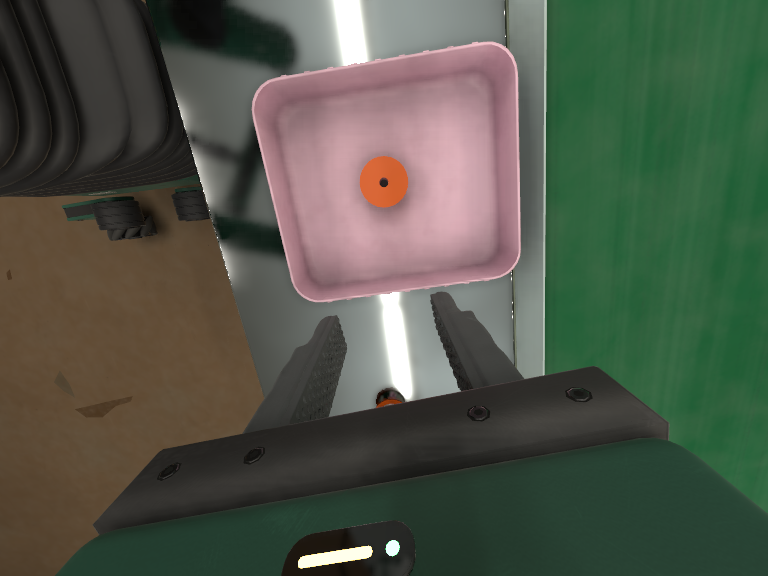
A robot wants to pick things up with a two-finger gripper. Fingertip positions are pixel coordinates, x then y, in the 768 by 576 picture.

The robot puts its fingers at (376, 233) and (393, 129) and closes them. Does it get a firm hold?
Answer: Yes

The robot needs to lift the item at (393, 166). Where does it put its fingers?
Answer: [[350, 193], [419, 173]]

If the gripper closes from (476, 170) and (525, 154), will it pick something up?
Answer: Yes

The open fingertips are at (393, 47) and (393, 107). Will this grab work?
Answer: Yes

